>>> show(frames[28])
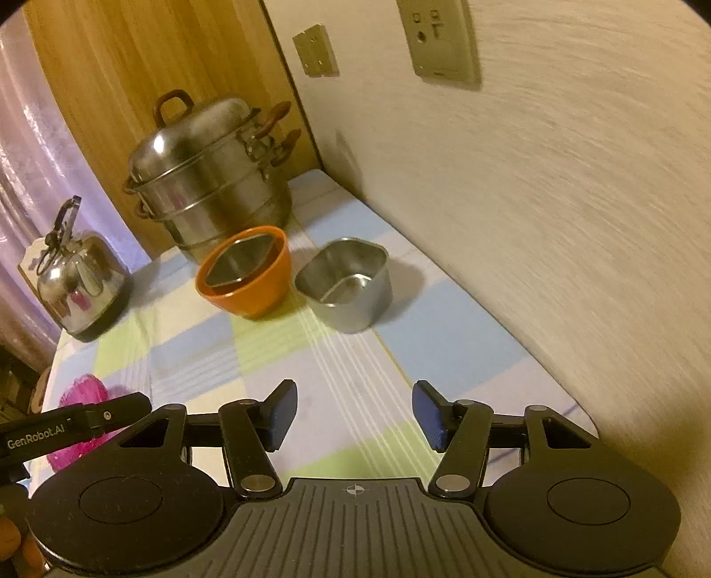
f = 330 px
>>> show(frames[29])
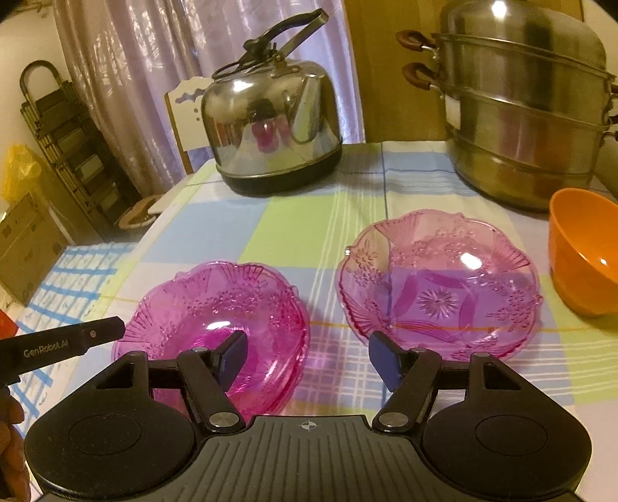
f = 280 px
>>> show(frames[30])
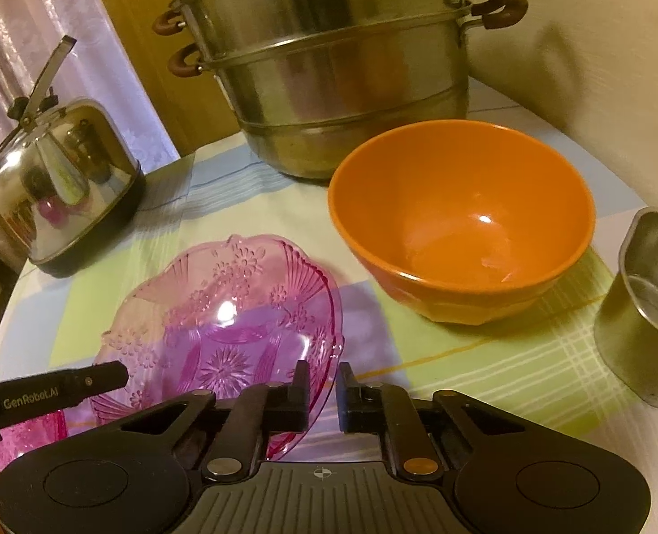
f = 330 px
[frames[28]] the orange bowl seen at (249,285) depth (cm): 39.8
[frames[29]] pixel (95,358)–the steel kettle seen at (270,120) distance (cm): 39.0
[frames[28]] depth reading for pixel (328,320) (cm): 40.0
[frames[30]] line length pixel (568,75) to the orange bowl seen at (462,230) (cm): 27.3
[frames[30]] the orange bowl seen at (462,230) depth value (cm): 23.0
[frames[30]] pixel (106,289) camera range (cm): 31.5
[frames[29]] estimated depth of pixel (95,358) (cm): 26.9
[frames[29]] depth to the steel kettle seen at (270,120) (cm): 36.5
